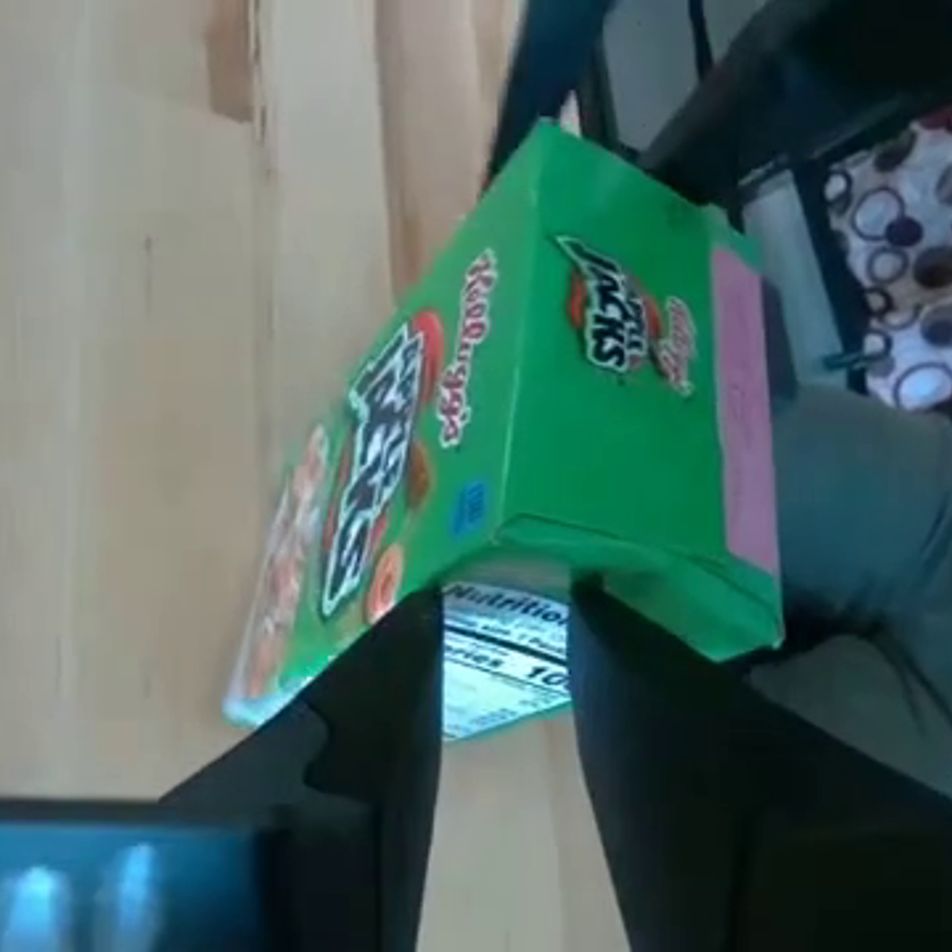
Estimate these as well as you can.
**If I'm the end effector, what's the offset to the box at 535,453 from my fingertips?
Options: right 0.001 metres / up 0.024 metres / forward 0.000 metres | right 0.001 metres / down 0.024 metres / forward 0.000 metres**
right 0.001 metres / up 0.024 metres / forward 0.000 metres

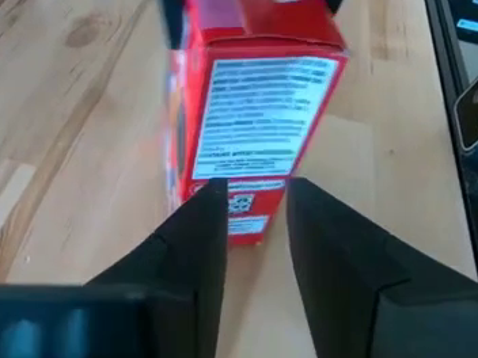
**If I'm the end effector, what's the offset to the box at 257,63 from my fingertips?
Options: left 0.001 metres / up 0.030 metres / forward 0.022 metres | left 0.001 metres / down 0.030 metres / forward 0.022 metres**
left 0.001 metres / up 0.030 metres / forward 0.022 metres

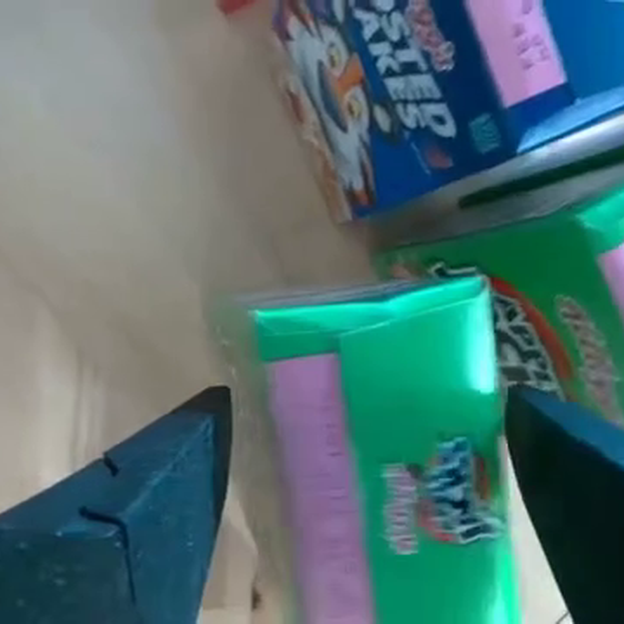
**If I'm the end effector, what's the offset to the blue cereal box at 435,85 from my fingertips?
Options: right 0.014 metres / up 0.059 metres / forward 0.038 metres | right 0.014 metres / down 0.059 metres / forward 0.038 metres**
right 0.014 metres / up 0.059 metres / forward 0.038 metres

